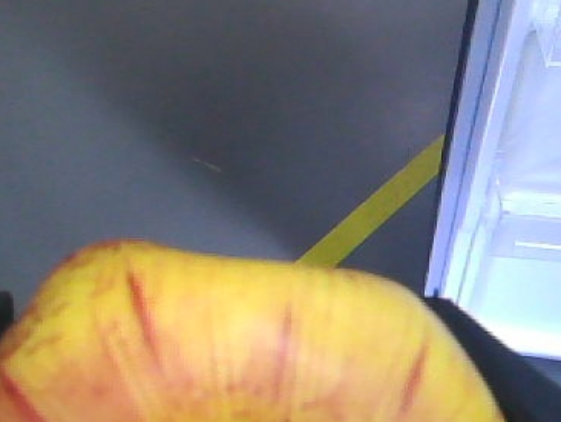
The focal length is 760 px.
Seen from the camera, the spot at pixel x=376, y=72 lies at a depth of 160.3 centimeters.
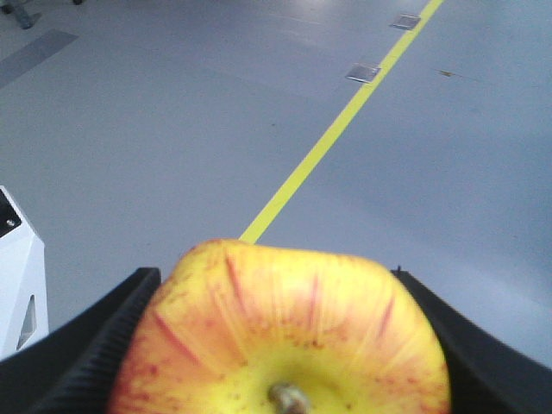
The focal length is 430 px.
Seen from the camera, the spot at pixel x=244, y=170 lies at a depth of 158.7 centimeters.
